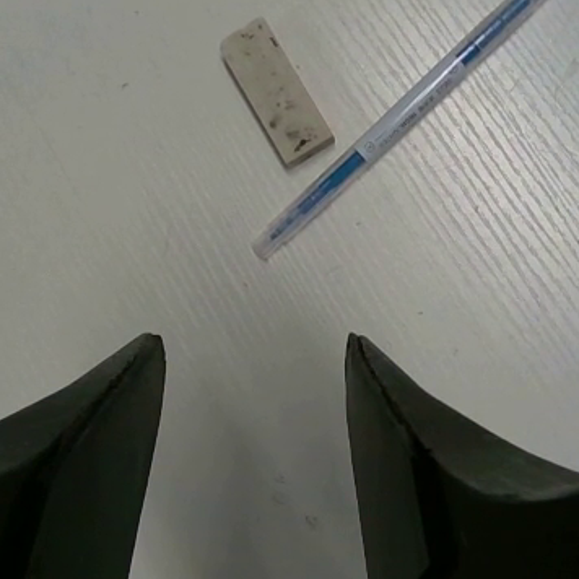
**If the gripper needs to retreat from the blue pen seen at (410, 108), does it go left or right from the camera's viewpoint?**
left

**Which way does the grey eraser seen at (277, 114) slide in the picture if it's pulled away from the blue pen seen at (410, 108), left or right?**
left

